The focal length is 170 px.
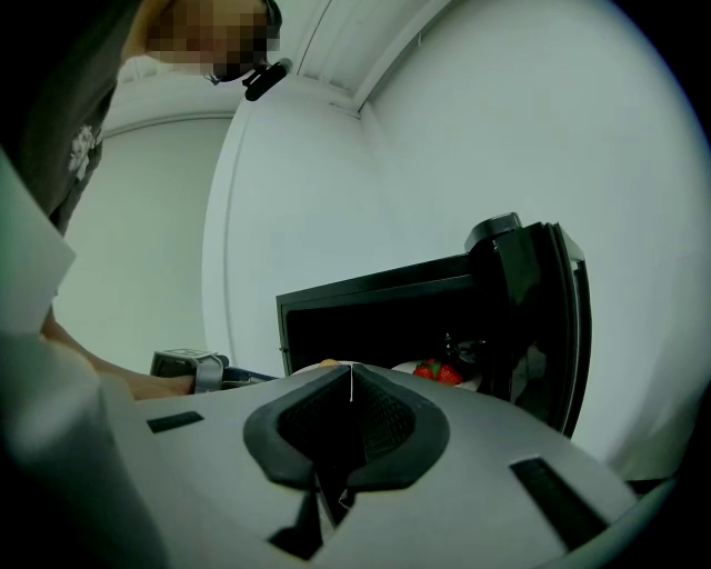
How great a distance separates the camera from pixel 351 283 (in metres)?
0.22

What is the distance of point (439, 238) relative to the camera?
32.92 inches

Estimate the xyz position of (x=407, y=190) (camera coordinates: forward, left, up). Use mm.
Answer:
(956, -331, 582)

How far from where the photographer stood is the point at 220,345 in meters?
0.54

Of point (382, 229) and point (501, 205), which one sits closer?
point (501, 205)

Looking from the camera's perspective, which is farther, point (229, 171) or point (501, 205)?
point (229, 171)

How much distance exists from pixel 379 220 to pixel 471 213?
545 mm

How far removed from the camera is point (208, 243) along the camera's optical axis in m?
0.58

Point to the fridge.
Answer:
(378, 316)

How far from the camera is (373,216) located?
1.03 m

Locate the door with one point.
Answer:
(550,323)

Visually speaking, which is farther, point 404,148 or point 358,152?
point 358,152

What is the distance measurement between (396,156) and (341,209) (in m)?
0.59

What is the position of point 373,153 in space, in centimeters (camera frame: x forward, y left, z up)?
(113.5, -15.2, 102.1)

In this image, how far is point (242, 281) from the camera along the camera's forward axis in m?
0.64

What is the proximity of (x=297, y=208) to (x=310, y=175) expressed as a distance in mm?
262

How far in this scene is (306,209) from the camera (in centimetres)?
83.0

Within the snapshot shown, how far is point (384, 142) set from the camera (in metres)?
1.05

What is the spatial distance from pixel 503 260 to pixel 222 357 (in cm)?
30.6
